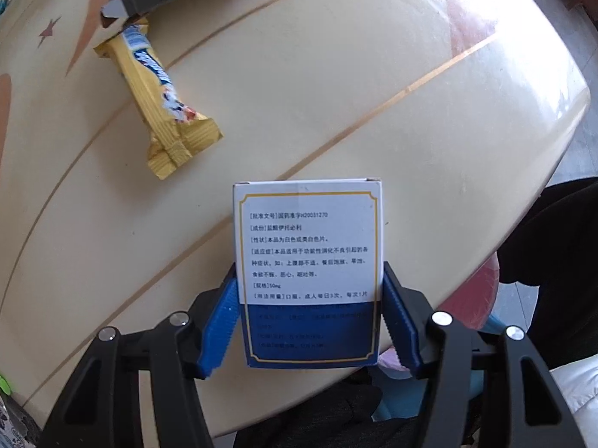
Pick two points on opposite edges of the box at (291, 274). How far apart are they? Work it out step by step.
Physical size ≈ 5.9 cm
Edge pixels: (237, 276), (382, 272)
Apparent size = √((382 − 237)² + (276 − 272)²) = 145 px
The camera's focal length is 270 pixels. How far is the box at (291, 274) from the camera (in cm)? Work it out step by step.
Distance = focal length × physical size ÷ apparent size = 270 × 5.9 ÷ 145 = 11.0 cm
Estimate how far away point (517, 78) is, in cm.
14.5
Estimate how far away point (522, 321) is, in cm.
67.0
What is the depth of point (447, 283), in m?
0.141
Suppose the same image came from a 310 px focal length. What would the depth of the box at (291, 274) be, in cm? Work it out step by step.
Distance = focal length × physical size ÷ apparent size = 310 × 5.9 ÷ 145 = 12.6 cm
